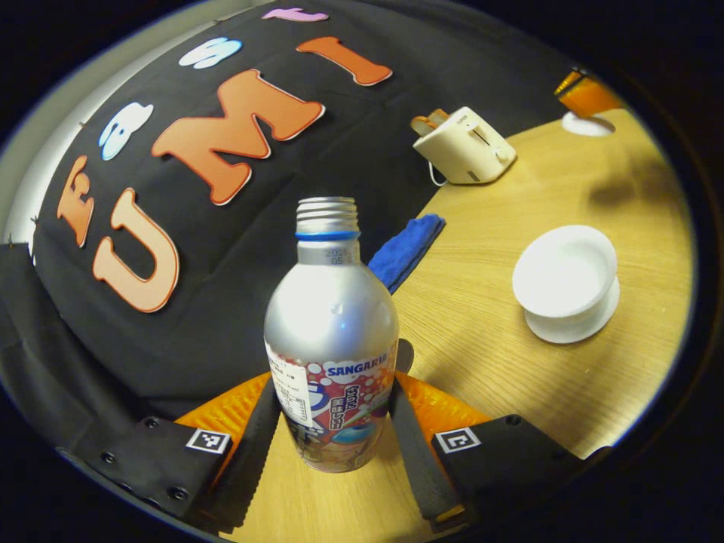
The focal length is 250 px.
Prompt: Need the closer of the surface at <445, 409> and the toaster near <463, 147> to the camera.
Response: It's the surface at <445, 409>.

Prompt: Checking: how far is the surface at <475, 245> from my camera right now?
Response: Estimated at 12.6 in.

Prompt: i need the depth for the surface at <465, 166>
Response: Close to 16.1 in.

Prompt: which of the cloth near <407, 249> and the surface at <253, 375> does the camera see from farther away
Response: The surface at <253, 375>, I'd say.

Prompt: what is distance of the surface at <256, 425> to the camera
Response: I'd say 3.0 in.

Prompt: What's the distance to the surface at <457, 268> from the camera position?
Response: The depth is 12.3 in.

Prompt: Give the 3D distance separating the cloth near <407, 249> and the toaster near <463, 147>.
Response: Just about 9.8 in.

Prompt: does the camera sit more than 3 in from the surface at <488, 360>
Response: Yes

